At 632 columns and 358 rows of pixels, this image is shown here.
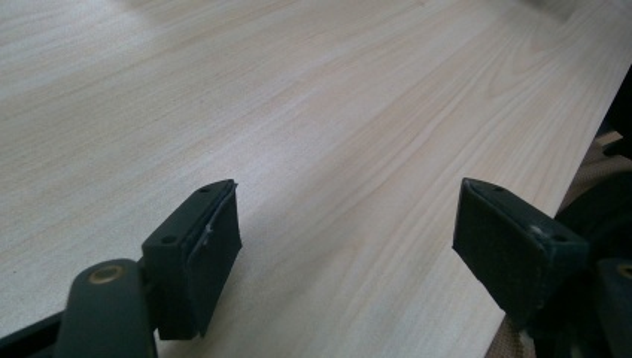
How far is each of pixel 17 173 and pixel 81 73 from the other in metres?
0.046

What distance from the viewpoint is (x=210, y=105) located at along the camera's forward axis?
14.2 cm

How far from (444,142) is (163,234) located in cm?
15.3

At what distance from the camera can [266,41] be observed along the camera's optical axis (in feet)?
0.547

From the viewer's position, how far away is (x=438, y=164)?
0.168 metres

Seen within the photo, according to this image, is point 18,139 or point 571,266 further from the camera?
point 18,139

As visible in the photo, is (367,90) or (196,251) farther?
(367,90)

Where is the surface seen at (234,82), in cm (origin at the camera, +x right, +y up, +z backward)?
(-3.7, 4.5, -15.1)

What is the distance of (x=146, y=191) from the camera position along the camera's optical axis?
0.391 ft

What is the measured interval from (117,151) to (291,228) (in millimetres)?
73

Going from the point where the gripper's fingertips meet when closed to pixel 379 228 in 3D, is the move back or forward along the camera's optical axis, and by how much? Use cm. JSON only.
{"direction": "forward", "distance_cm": 2.9}

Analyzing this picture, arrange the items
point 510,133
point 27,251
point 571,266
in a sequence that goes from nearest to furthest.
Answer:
point 571,266 → point 27,251 → point 510,133

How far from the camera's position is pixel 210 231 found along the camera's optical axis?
0.075 m

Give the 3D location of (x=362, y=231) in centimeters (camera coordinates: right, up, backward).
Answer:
(2.1, -2.3, -13.9)

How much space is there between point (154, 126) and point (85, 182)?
3.3 centimetres

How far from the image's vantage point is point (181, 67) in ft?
0.476

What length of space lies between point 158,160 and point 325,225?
0.234 ft

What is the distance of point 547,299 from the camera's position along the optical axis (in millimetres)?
67

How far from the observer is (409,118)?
17.5 cm

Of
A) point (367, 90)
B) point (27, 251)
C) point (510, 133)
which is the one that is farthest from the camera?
point (510, 133)

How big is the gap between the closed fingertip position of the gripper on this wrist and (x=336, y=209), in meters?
0.028

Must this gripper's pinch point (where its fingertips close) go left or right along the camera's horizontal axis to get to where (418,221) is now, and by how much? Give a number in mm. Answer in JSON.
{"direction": "right", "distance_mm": 37}

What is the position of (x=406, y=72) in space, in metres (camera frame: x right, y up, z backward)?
(0.054, 0.063, -0.190)

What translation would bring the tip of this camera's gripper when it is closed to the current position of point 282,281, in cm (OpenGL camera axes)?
(-2.3, -3.2, -0.8)

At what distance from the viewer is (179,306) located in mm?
65

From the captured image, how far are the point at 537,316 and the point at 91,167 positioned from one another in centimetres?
14.2
